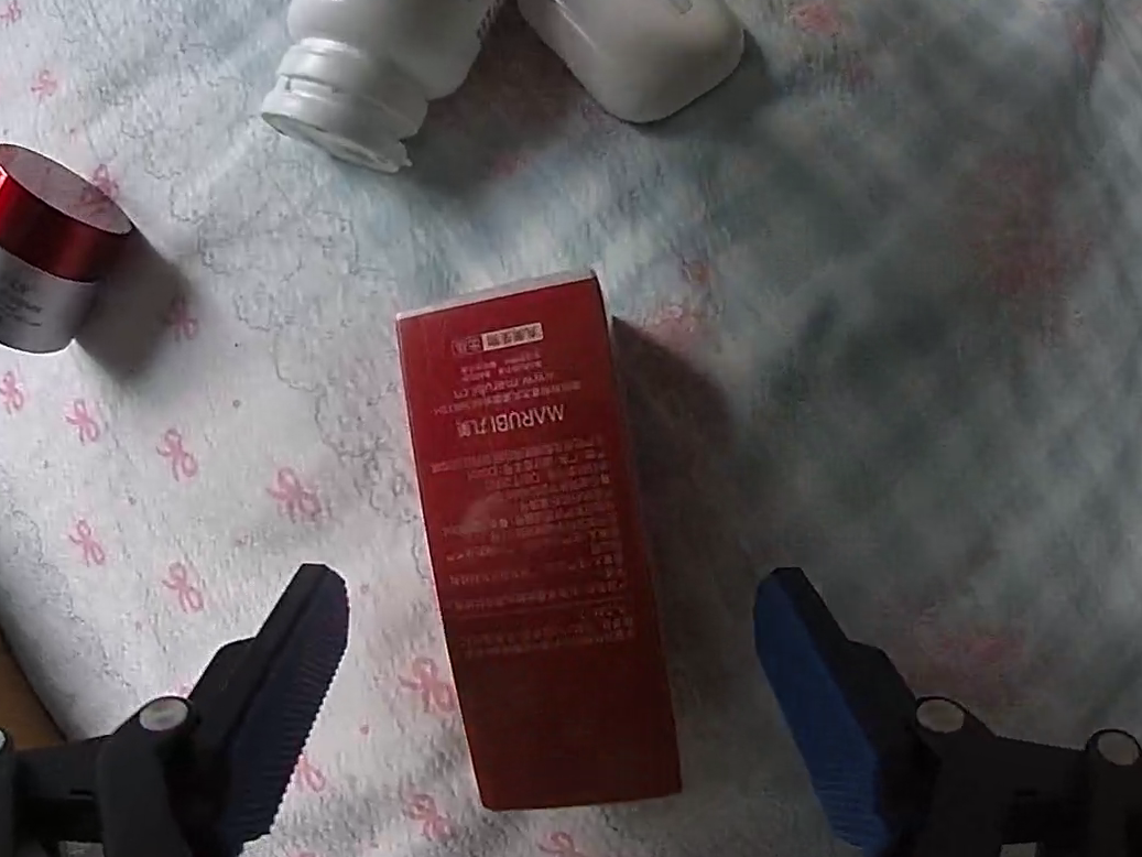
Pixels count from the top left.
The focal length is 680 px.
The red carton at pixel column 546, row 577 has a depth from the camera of 12 cm.
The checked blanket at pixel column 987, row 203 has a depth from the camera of 14 cm.
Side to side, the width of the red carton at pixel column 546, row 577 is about 4 cm.
